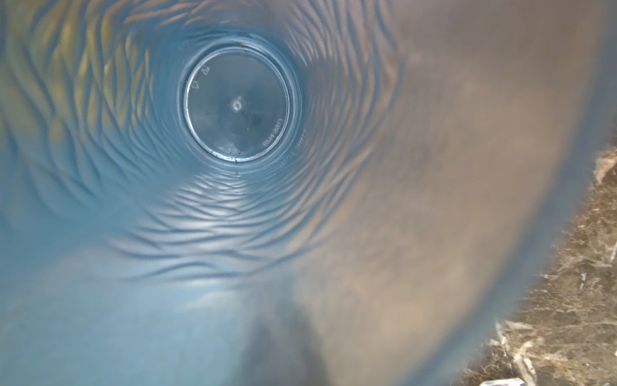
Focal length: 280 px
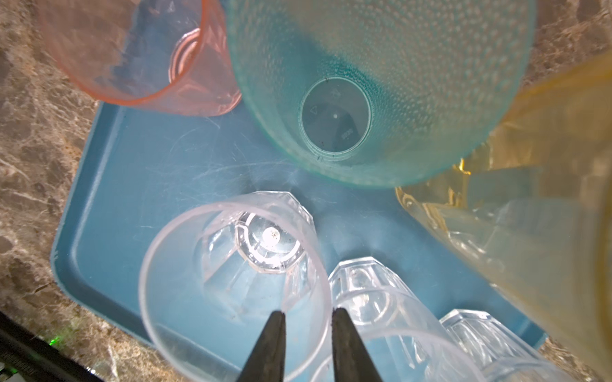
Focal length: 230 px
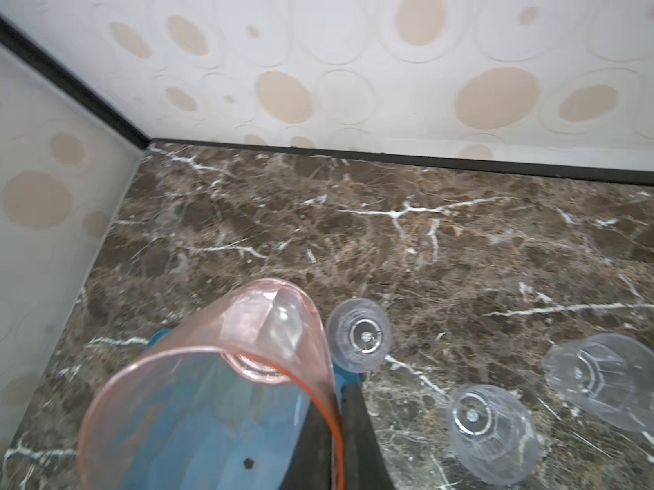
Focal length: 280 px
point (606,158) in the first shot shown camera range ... 18.7cm
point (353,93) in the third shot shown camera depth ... 43.6cm
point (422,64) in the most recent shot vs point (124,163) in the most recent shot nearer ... point (422,64) in the most recent shot
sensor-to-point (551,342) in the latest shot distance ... 35.9cm
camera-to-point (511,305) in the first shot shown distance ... 20.3cm
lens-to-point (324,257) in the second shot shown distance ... 18.7cm
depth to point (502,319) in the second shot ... 18.6cm
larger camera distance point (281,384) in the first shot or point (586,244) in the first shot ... point (586,244) in the first shot
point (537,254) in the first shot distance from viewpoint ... 19.7cm
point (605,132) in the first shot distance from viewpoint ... 18.5cm
